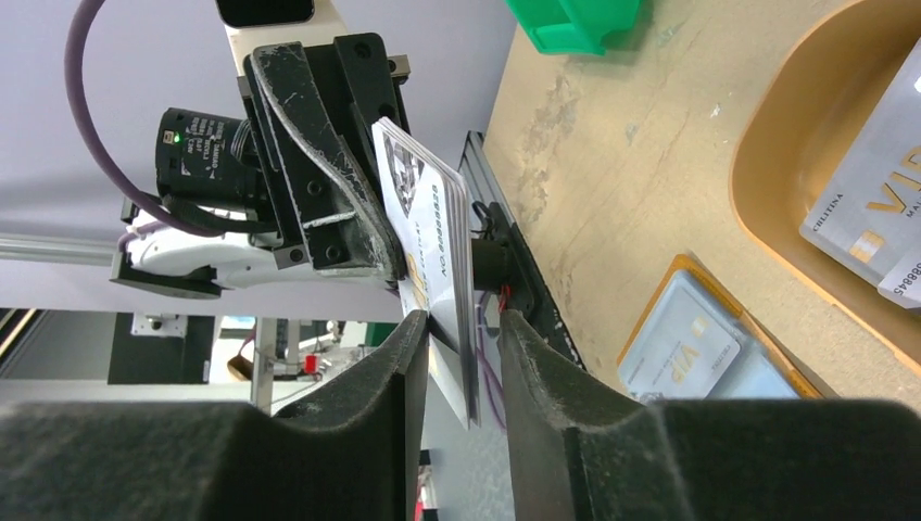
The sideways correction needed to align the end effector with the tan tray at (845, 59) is 0.158 m right.
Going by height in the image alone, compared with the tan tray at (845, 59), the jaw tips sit lower.
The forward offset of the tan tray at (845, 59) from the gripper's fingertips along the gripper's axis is 0.107 m.
